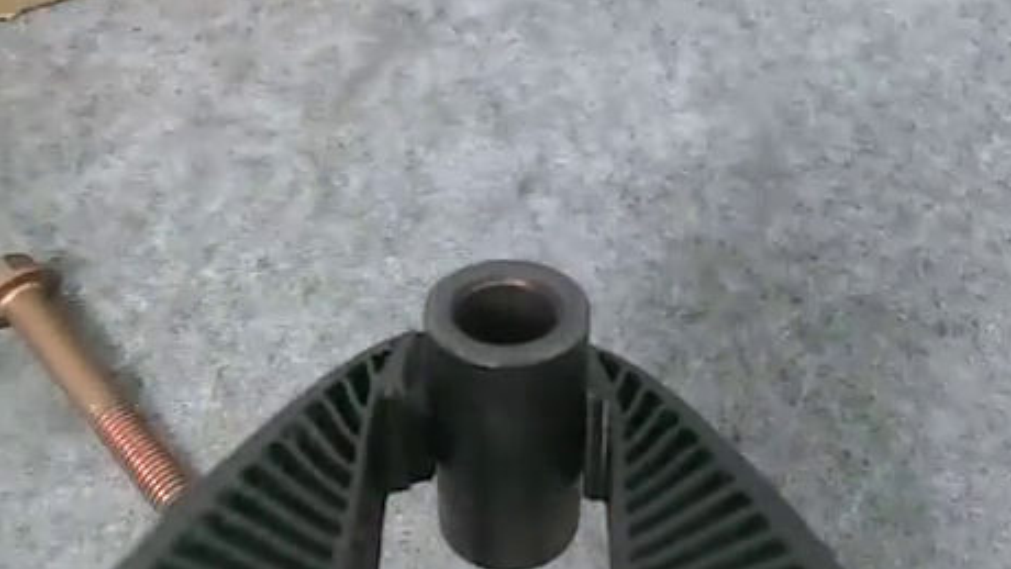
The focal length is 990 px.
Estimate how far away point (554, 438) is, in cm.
11.8
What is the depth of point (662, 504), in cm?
9.9
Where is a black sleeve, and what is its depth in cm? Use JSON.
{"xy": [504, 411], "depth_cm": 11.3}
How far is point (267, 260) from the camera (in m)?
0.255
